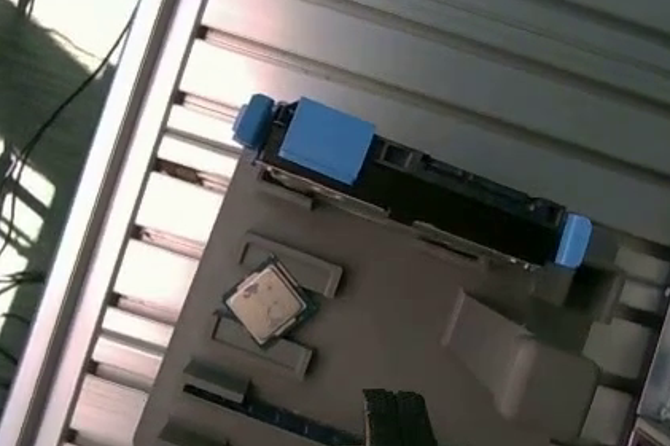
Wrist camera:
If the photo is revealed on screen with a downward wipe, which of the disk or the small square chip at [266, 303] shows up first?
the disk

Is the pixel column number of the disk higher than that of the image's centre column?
yes

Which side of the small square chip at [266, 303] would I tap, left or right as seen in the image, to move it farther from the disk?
right

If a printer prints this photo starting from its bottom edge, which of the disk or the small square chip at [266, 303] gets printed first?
the small square chip

